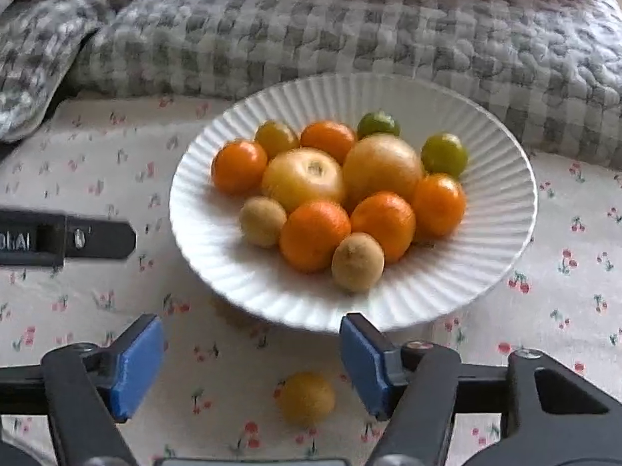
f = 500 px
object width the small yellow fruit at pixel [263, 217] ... 24 millimeters
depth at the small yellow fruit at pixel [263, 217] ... 262 millimeters
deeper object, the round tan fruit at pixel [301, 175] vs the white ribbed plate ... the round tan fruit
